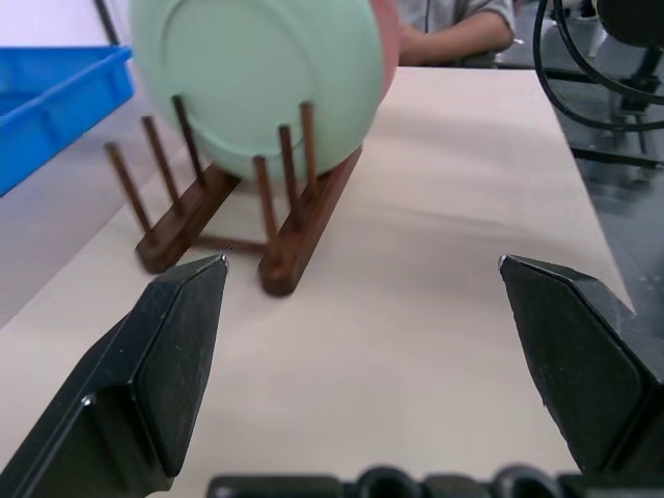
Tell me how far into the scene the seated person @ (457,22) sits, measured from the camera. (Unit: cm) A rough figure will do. 96 centimeters.
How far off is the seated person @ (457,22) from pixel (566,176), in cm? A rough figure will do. 77 centimeters.
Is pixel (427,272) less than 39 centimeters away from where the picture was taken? Yes.
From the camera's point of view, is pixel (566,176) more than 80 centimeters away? No.
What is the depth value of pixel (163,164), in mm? 301 millimeters.
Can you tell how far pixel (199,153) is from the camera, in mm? 341 millimeters.
